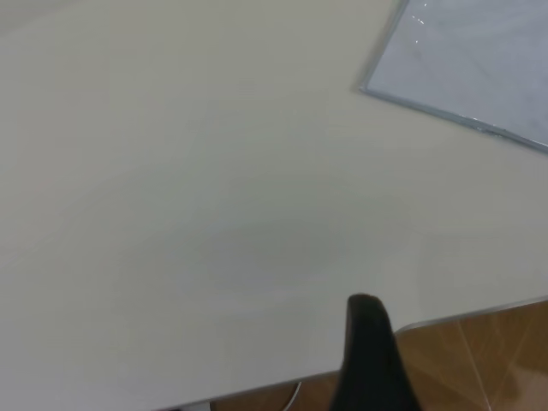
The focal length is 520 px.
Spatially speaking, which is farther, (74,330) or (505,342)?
(505,342)

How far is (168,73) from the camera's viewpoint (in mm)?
556

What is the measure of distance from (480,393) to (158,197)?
0.881 meters

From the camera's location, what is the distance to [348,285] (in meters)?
0.450

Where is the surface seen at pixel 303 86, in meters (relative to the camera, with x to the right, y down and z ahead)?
(0.025, -0.130, 0.543)

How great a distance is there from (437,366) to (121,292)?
2.784ft

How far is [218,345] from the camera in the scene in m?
0.431

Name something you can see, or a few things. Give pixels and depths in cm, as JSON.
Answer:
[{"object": "bag", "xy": [480, 60], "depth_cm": 54.8}]

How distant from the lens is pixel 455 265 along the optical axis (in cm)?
45.4

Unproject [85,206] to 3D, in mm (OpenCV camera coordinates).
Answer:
(-181, -5, 491)

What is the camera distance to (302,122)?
525 mm

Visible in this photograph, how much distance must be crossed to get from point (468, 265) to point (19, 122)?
0.453m

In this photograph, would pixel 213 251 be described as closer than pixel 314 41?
Yes

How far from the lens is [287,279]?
0.454 metres

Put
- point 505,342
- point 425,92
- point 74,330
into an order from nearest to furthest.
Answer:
1. point 74,330
2. point 425,92
3. point 505,342

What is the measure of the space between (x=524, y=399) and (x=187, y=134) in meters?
0.931

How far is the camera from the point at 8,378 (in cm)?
42.4

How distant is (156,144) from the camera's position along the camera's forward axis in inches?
20.42
